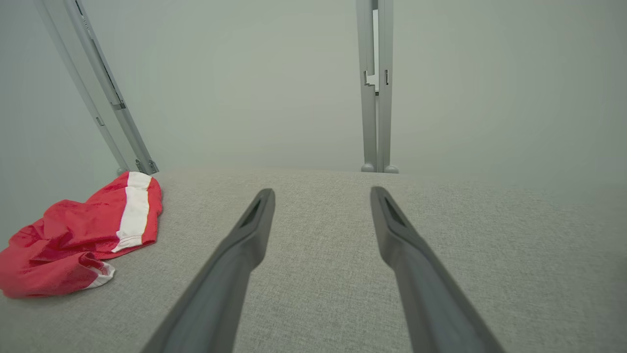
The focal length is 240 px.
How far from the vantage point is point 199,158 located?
1002mm

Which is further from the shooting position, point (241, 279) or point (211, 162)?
point (211, 162)

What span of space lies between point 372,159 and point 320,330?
597 mm

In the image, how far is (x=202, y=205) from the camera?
0.40 meters

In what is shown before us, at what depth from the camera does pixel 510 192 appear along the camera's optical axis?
33.3 centimetres

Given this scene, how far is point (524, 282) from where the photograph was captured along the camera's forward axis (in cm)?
20.7

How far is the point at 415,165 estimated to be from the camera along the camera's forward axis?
0.69 m

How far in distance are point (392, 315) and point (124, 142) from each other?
1.26 m

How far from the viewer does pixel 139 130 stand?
1048 millimetres

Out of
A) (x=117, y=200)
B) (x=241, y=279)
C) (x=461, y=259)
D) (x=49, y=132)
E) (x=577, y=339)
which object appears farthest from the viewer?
(x=49, y=132)

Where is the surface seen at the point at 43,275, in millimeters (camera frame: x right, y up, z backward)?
(-308, -114, -259)

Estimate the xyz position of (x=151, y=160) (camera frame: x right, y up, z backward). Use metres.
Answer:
(-0.756, 0.070, -1.121)

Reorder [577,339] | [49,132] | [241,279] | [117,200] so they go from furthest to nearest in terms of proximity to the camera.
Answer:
[49,132] > [117,200] > [577,339] > [241,279]

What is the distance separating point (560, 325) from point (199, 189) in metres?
0.50

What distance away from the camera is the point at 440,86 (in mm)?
579

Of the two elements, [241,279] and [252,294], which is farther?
[252,294]

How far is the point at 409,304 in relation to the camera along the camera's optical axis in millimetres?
68

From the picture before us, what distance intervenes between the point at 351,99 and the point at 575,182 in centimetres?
59.6

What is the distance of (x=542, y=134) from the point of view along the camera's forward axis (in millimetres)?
551

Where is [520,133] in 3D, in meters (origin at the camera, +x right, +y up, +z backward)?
(0.499, 0.101, -0.567)

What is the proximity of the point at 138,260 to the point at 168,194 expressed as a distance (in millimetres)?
177

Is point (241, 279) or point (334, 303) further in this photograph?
point (334, 303)

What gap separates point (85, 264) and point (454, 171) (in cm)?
77.0
